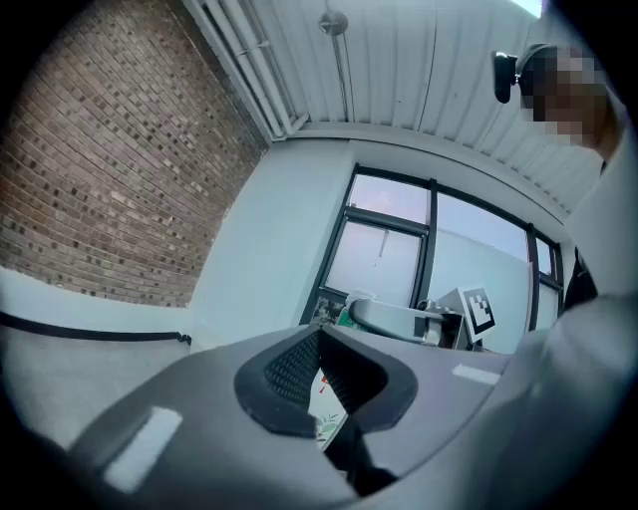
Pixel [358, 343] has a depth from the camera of 7.6 cm.
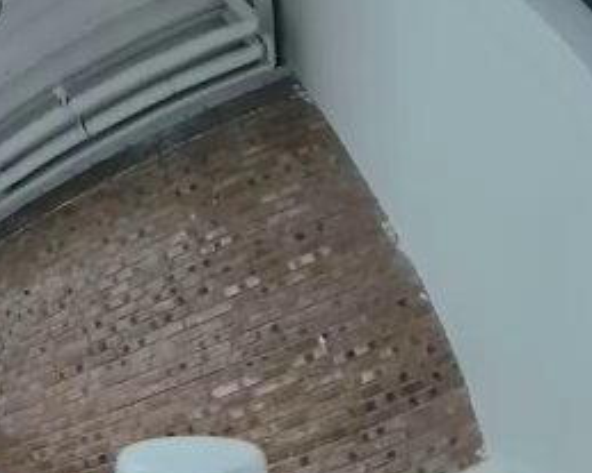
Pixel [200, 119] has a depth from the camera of 189.2 cm.
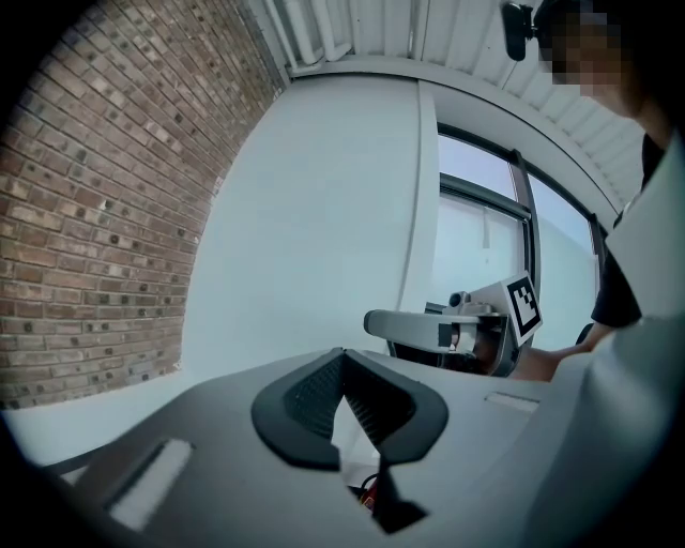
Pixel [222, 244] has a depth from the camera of 69.5 cm.
